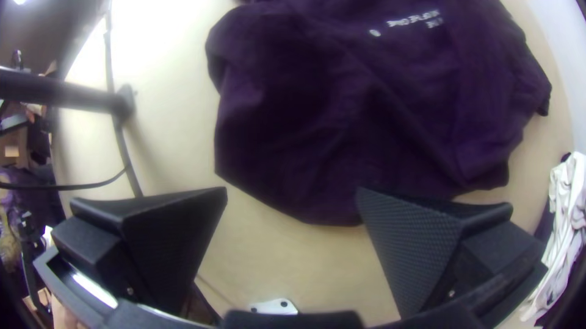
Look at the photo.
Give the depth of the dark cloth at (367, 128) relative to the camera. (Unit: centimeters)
Approx. 13.5 cm
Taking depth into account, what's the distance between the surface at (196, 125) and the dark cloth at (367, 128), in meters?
Approx. 0.155 m
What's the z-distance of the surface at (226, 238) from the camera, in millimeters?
Approx. 185 mm
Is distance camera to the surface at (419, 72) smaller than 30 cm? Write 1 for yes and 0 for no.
1
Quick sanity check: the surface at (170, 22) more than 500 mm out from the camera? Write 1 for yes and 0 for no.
0
